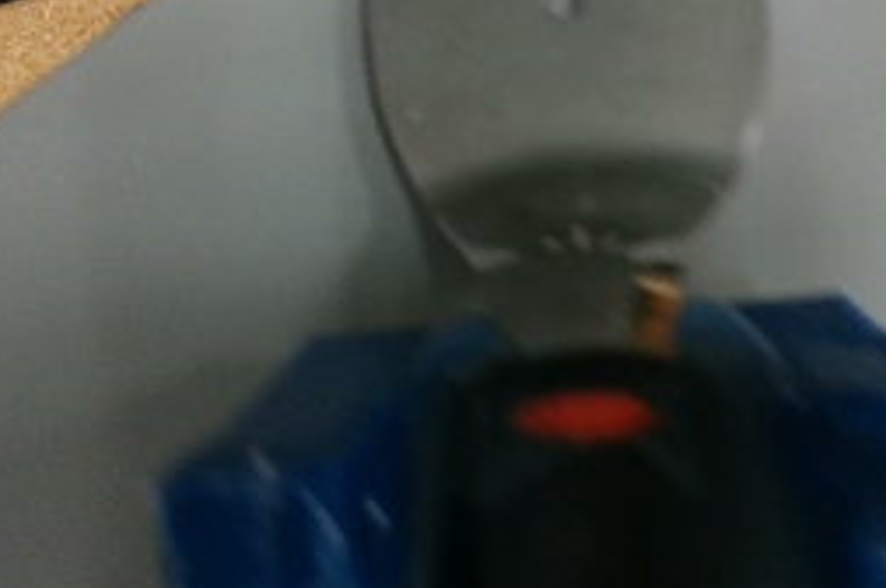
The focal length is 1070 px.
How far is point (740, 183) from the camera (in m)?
0.112
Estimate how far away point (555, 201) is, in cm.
10.6
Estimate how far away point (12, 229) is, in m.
0.115
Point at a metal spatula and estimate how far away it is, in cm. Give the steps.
Location: (569, 15)
Edge pixels: (379, 89), (761, 81)
Size in the image = sqrt((761 - 379)^2 + (89 - 81)^2) = 382 px
True size: about 4.0 cm
Depth = focal length * true size / size in the image = 1070 * 4.0 / 382 = 11.2 cm
